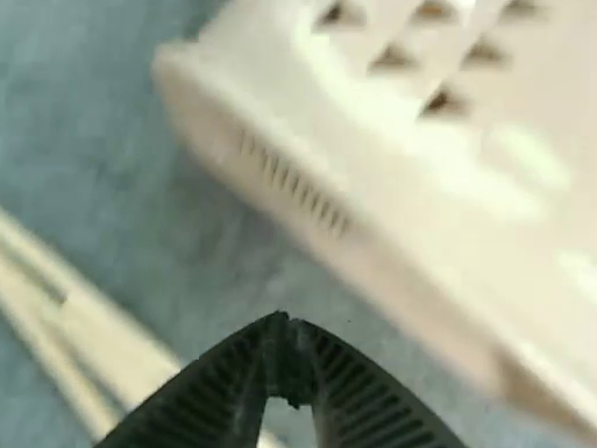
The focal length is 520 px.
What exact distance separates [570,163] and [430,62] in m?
0.041

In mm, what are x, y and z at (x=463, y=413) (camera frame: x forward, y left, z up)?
(179, -57, -66)

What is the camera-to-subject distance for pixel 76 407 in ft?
0.564

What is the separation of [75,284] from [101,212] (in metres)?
0.025

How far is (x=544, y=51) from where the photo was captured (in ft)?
0.413

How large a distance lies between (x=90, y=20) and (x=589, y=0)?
160 millimetres

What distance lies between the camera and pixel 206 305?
0.180 meters

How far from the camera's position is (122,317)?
0.581 ft

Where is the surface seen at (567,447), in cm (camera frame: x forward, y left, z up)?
(18.2, -9.5, -7.9)

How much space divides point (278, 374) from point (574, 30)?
110 mm

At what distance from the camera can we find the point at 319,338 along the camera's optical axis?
0.383ft

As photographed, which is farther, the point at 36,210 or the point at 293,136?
the point at 36,210

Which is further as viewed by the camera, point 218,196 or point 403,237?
point 218,196

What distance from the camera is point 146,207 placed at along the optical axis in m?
0.184

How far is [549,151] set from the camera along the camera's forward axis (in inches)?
4.74

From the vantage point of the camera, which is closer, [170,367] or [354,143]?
[354,143]

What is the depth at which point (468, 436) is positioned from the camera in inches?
7.01

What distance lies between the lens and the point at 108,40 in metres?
0.191

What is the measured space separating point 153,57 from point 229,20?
0.246 ft

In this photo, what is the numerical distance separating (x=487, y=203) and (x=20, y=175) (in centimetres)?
15.1

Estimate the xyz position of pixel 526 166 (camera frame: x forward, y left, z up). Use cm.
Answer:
(11.9, -5.3, 1.3)
